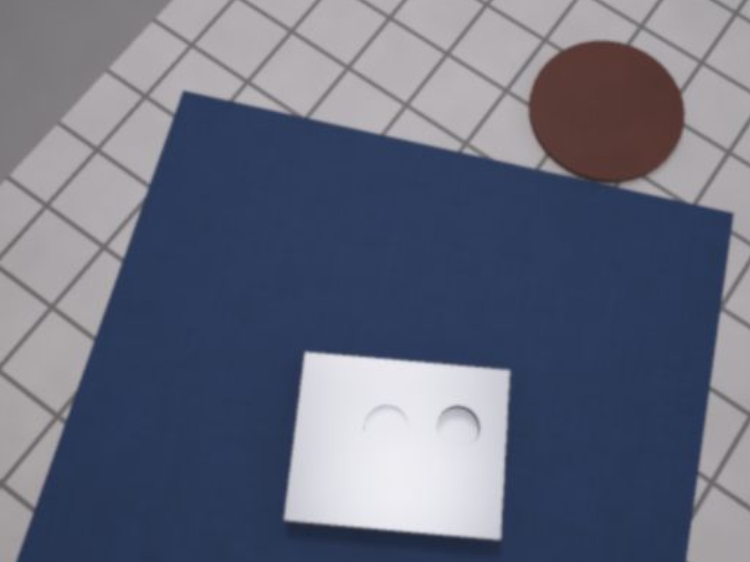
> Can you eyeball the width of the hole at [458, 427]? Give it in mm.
23 mm
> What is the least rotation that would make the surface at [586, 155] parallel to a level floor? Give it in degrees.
0°
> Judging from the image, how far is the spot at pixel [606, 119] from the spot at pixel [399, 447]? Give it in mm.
237 mm
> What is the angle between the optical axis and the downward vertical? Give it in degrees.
18°
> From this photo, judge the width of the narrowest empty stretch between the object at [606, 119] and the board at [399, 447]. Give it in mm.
130 mm
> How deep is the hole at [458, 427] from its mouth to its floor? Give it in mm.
10 mm
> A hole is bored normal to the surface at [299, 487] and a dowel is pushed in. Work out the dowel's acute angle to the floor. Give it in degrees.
90°
